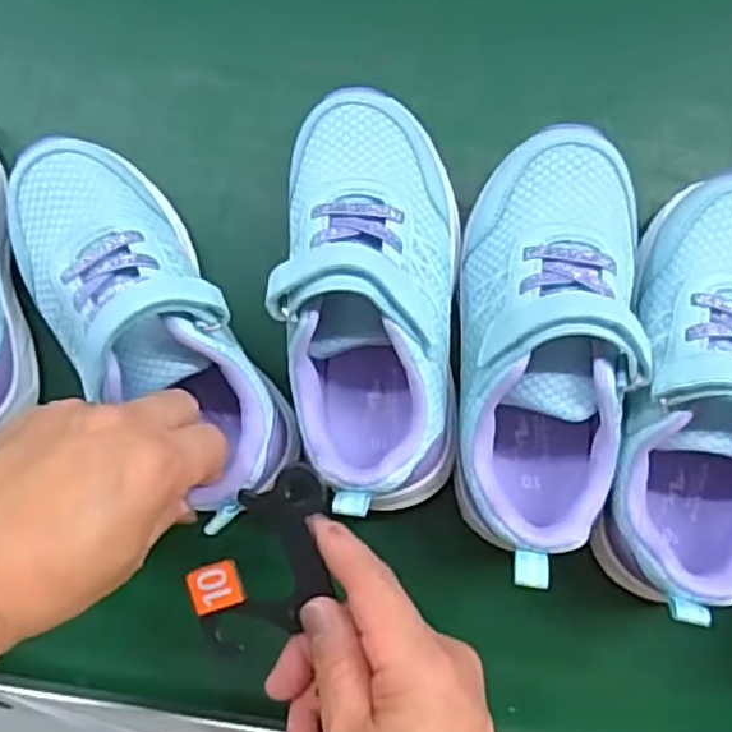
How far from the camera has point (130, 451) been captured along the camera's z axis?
0.272 meters

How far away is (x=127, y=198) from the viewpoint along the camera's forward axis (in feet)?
1.188

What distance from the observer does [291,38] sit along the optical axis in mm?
424

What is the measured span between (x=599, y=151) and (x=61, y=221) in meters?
0.239

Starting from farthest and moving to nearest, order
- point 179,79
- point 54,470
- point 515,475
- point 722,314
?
1. point 179,79
2. point 515,475
3. point 722,314
4. point 54,470

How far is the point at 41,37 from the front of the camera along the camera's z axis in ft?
1.410

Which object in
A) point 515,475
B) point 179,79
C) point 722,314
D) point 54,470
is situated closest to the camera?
point 54,470

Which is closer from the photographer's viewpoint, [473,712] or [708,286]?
[473,712]

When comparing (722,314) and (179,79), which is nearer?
(722,314)

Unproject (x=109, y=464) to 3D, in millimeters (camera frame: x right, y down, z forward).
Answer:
(-85, 33, 268)

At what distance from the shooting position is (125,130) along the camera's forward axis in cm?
41.4

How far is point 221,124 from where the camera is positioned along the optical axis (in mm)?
415

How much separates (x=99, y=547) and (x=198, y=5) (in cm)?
29.8

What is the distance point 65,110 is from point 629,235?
0.944 ft

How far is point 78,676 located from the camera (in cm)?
39.0

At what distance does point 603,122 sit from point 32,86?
0.959 ft

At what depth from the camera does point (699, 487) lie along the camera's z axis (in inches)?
14.30

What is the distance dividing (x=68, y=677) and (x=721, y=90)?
42.6 cm

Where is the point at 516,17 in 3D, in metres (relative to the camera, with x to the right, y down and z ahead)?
(0.078, -0.181, 0.425)

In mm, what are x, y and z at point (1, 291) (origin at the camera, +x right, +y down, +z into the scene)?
(-174, -35, 389)

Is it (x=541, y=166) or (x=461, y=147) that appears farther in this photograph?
(x=461, y=147)

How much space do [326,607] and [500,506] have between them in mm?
80

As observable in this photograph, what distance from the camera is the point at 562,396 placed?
330 mm
